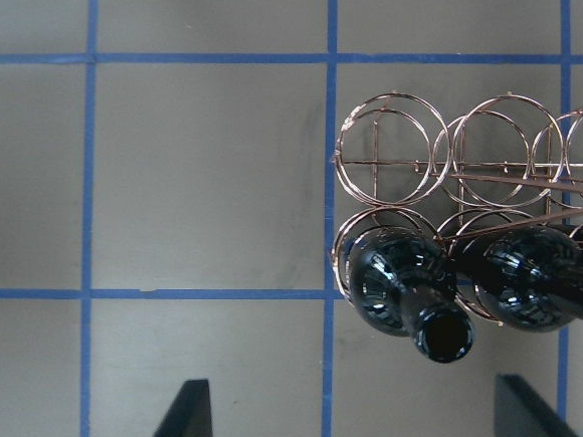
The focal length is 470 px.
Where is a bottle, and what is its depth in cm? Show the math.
Position in the image: (400, 274)
Opposite edges: (359, 313), (454, 280)
Apparent size = sqrt((454 - 359)^2 + (313 - 280)^2) = 101 px
Actual size: about 6.6 cm
Distance from the camera = focal length * actual size / apparent size = 470 * 6.6 / 101 = 30.7 cm
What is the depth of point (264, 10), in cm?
46.3
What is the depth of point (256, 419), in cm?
47.3
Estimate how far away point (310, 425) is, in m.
0.473
